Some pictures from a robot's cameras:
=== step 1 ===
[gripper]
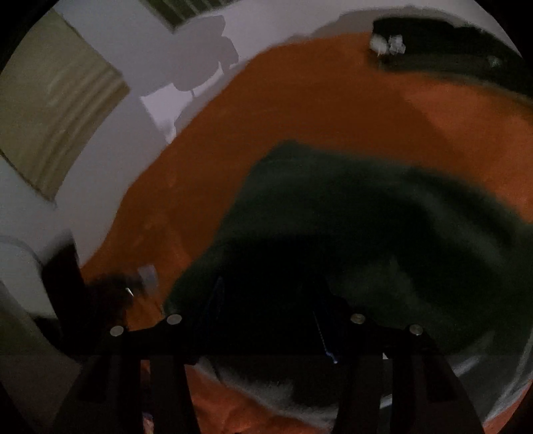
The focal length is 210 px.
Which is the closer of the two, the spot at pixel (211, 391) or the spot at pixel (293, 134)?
The spot at pixel (211, 391)

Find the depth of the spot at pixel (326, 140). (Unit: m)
0.288m

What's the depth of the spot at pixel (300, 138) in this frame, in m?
0.318m

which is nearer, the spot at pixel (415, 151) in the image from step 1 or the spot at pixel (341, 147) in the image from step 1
The spot at pixel (415, 151) in the image from step 1

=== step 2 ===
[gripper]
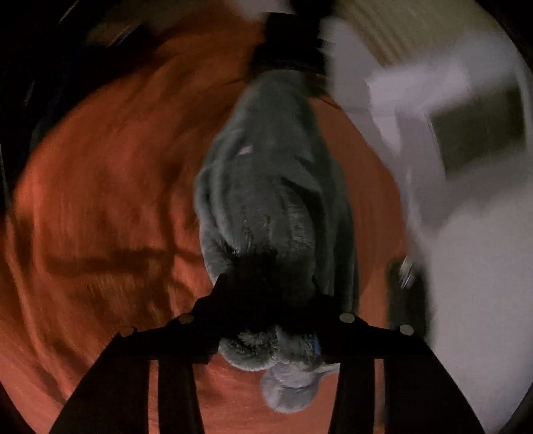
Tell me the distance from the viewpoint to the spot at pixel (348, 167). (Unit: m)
0.561m

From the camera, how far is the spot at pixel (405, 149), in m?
0.850m

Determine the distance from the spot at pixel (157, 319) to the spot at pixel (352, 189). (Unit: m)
0.525m

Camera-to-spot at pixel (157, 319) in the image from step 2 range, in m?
0.142m

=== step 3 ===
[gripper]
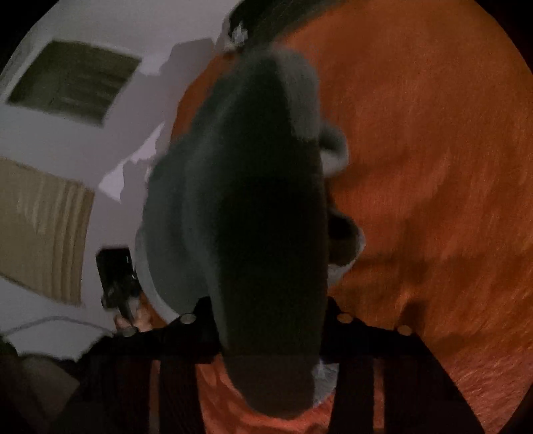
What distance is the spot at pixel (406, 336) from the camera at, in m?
0.061m

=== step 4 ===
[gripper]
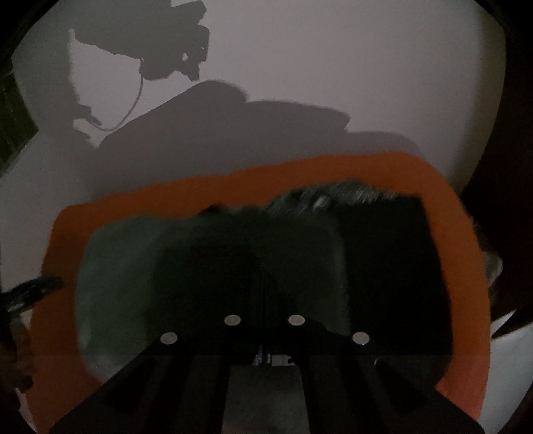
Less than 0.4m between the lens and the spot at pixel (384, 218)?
Yes

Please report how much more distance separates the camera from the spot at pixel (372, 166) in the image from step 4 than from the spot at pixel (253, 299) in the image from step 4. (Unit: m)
0.310m

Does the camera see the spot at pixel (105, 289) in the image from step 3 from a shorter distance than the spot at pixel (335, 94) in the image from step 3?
No

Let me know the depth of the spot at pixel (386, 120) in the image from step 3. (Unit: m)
0.138m

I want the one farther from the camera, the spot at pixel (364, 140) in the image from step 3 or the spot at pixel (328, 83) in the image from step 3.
The spot at pixel (328, 83) in the image from step 3

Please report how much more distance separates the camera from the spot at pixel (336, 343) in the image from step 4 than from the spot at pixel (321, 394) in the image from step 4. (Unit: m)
0.025m

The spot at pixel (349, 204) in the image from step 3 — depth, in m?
0.159m

